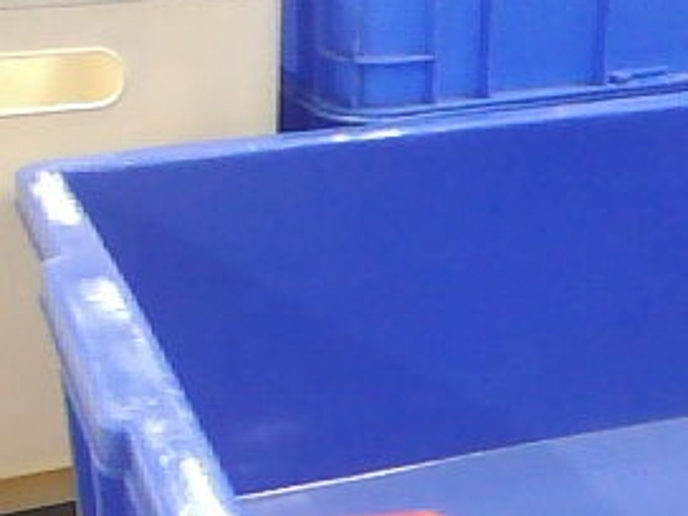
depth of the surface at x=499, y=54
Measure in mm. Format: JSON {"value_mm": 601}
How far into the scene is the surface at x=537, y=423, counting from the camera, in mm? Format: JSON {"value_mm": 609}
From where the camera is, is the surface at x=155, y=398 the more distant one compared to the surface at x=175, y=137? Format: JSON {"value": false}
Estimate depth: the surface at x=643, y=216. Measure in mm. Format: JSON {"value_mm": 591}
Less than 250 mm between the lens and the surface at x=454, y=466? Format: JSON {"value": false}
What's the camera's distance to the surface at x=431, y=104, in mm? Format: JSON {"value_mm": 594}
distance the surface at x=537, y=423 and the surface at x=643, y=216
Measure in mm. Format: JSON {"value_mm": 112}
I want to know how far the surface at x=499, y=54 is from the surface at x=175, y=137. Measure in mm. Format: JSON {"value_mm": 163}
